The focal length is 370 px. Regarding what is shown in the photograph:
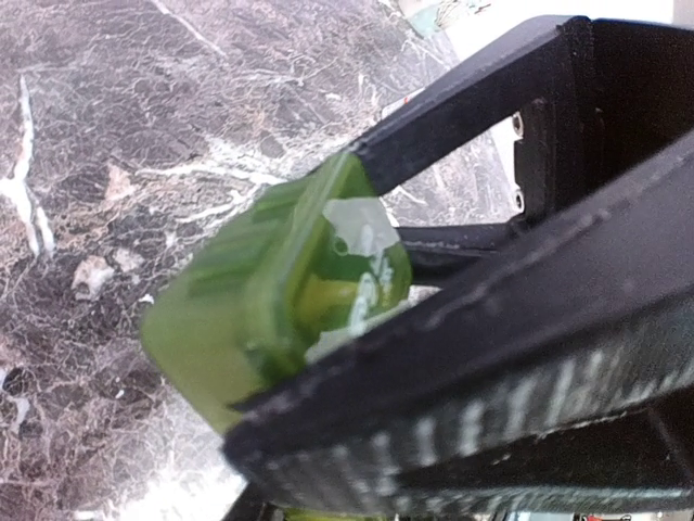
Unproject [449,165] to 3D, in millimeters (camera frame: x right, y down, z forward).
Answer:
(117, -101, 369)

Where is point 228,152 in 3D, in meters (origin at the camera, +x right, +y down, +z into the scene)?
(-0.051, -0.051, 0.163)

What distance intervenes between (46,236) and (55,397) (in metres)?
0.05

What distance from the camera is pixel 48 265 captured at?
9.7cm

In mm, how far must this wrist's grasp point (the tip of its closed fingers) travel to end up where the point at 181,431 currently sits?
66

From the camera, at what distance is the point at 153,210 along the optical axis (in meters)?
0.13

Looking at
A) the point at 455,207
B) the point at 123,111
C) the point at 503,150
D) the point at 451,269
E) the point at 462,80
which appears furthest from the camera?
the point at 503,150

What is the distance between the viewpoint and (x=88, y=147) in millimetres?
113

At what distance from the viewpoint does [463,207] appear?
371 mm

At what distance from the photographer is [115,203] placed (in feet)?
0.39

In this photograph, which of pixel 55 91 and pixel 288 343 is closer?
pixel 288 343

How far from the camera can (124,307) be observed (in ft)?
0.38

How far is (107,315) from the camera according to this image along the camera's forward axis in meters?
0.11

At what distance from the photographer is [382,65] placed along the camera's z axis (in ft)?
1.02

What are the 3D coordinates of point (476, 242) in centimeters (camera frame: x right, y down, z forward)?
(3.2, -0.4, 8.2)

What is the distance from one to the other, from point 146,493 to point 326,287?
0.391 feet

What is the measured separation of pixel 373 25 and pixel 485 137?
0.928 feet

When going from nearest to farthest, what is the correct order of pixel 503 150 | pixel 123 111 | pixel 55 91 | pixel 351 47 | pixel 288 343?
1. pixel 288 343
2. pixel 55 91
3. pixel 123 111
4. pixel 351 47
5. pixel 503 150

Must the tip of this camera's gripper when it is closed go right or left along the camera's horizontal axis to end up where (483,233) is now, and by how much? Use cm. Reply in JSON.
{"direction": "right", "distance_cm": 3.3}

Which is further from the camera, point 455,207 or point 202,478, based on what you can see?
point 455,207

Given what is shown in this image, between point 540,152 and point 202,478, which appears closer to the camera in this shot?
point 540,152

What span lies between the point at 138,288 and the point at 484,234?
11.3cm

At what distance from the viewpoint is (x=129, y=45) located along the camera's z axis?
130 mm

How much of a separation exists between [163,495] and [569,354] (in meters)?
0.14

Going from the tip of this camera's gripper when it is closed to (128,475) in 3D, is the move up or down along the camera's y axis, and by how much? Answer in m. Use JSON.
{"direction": "down", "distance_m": 0.019}

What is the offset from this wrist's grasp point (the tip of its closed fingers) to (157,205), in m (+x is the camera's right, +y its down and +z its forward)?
(-0.072, -0.076, 0.040)

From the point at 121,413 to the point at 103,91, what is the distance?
0.12 m
